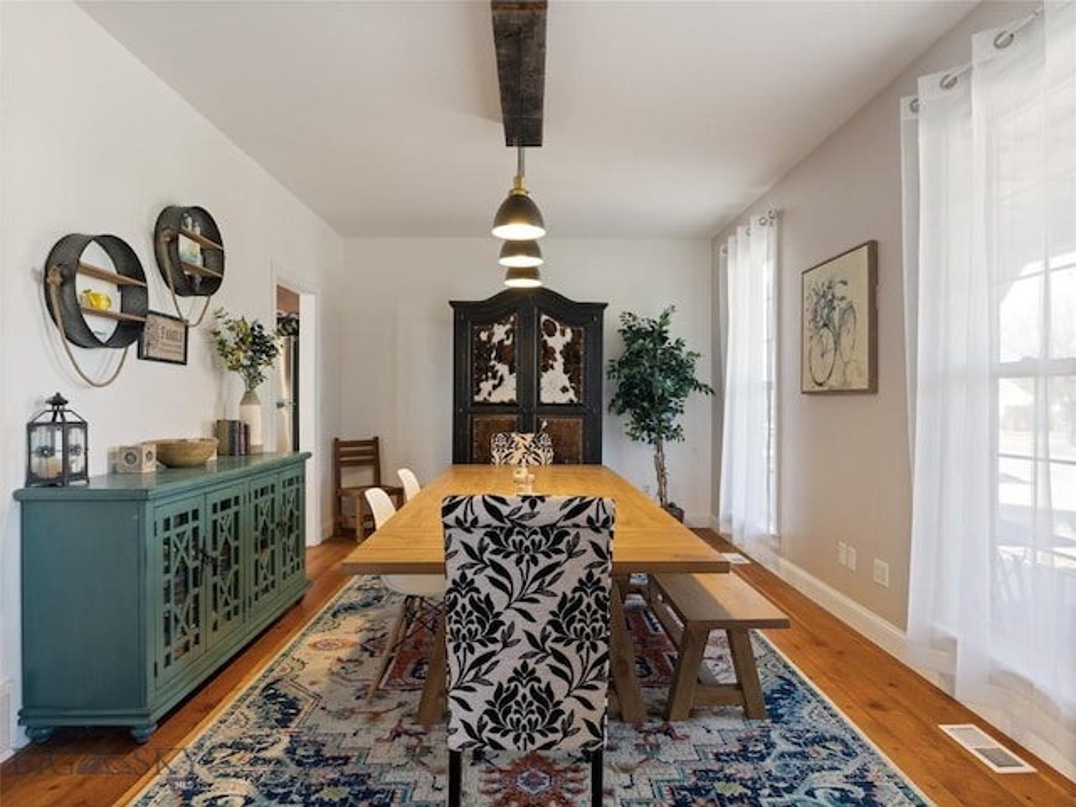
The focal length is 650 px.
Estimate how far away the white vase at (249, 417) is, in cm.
349.8
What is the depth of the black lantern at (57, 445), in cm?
217.6
